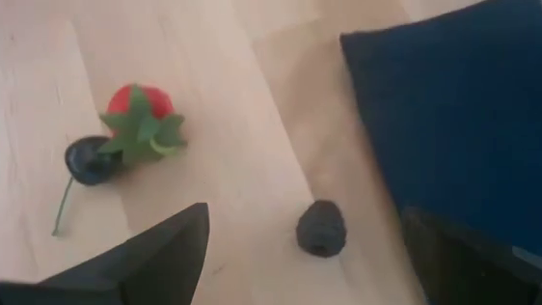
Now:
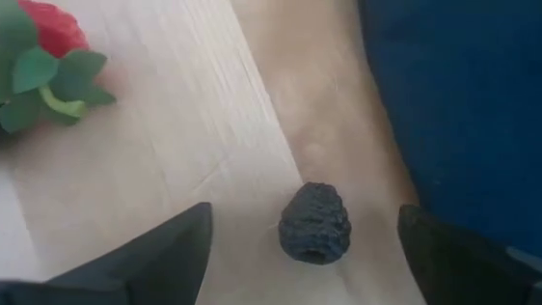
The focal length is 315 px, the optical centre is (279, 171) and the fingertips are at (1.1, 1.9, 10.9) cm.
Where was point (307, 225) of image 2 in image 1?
[315, 227]
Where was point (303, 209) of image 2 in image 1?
[313, 217]
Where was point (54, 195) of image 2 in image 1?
[147, 208]
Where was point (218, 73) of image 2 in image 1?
[255, 125]
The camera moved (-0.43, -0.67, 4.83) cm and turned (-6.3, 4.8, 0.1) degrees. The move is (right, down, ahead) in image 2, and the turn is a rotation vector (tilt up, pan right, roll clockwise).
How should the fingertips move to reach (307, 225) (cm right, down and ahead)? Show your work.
Same point in image 1: (315, 227)
Lens distortion: small
Corrected for the turn = (315, 227) rotated by (6.3, -4.8, -0.1) degrees = (288, 192)
Disparity in y = 192 − 225 = -33 px
Pixels from centre = 192 − 171 = 21 px
Depth = (focal length × move down − pixels from centre × move ahead) ÷ disparity = (315 × (-0.67) − 21 × 4.83) ÷ (-33) = (-211.05 − 101.43) ÷ (-33) = -312.48 ÷ (-33) = 9.5 cm
Right of the camera = (x − centre x) × depth ÷ focal length = (307 − 279) × 9.5 ÷ 315 = 0.8 cm
Down from the camera = (y − centre y) × depth ÷ focal length = (225 − 171) × 9.5 ÷ 315 = 1.6 cm
From the fingertips = (right, down, depth) − fingertips = (0.8, 1.6, 9.5) − (1.1, 1.9, 10.9) = (-0.3, -0.3, -1.4) cm
Between the fingers? yes
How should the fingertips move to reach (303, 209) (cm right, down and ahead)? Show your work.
Same point in image 1: (313, 217)
Lens distortion: small
Corrected for the turn = (313, 217) rotated by (6.3, -4.8, -0.1) degrees = (286, 182)
Disparity in y = 182 − 209 = -27 px
Pixels from centre = 182 − 171 = 11 px
Depth = (focal length × move down − pixels from centre × move ahead) ÷ disparity = (315 × (-0.67) − 11 × 4.83) ÷ (-27) = (-211.05 − 53.13) ÷ (-27) = -264.18 ÷ (-27) = 9.8 cm
Right of the camera = (x − centre x) × depth ÷ focal length = (303 − 279) × 9.8 ÷ 315 = 0.7 cm
Down from the camera = (y − centre y) × depth ÷ focal length = (209 − 171) × 9.8 ÷ 315 = 1.2 cm
From the fingertips = (right, down, depth) − fingertips = (0.7, 1.2, 9.8) − (1.1, 1.9, 10.9) = (-0.4, -0.7, -1.1) cm
Between the fingers? maybe
